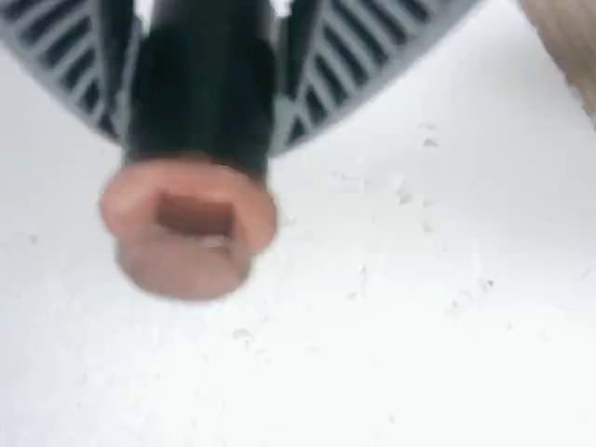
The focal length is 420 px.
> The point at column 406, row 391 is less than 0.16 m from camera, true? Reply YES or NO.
NO
